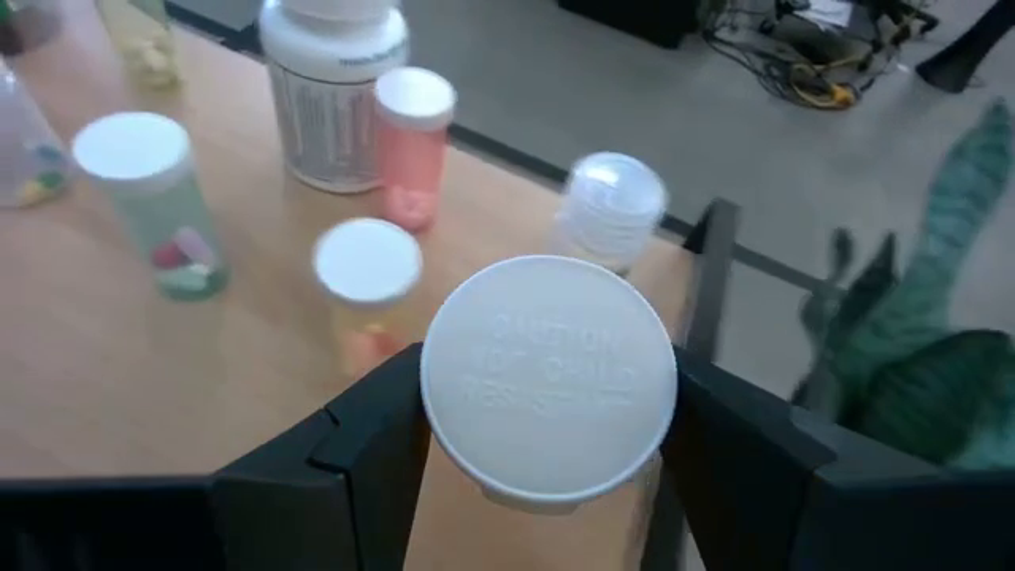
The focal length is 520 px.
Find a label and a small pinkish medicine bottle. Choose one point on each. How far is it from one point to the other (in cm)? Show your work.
Label: pixel (325, 108), depth ≈ 18.2 cm
Small pinkish medicine bottle: pixel (414, 94), depth ≈ 17.3 cm
Offset in the image plane ≈ 3.3 cm
Depth offset = 18.2 - 17.3 = 0.9 cm
Total distance = √(offset in the image plane² + depth offset²) = √(3.3² + 0.9²) = 3.4 cm
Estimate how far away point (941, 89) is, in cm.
258.1
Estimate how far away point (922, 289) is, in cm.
18.5
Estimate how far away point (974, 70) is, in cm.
265.3
